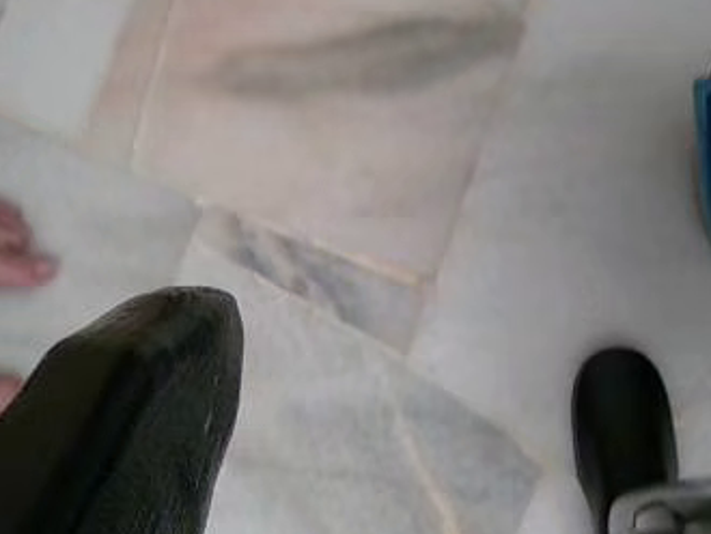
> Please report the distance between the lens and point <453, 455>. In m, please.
0.640 m.
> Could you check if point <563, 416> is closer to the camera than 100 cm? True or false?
True.
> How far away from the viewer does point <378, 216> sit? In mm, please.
671 mm.
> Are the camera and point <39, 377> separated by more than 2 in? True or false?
True.
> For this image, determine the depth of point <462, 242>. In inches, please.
25.8 in.
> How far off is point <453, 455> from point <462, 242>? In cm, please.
15.8 cm.
